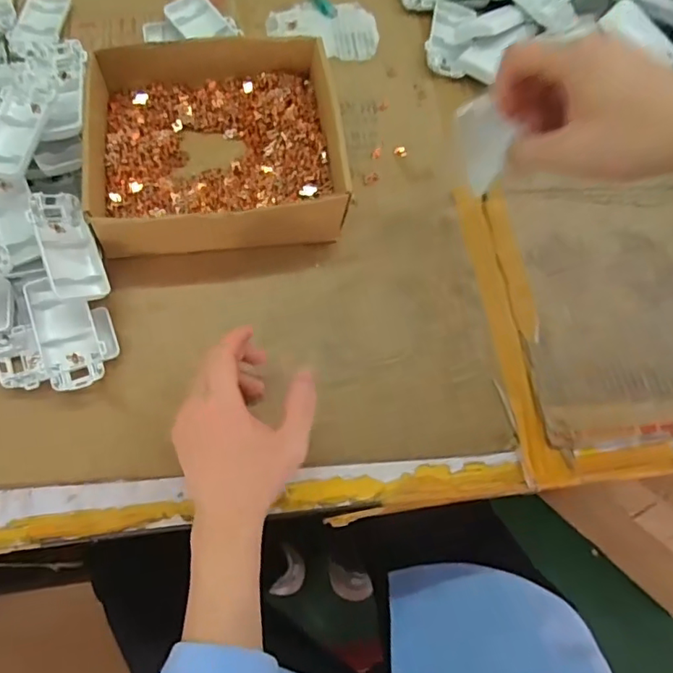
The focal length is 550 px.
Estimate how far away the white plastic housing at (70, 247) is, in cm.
45.1
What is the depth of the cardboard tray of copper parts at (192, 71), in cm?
49.0
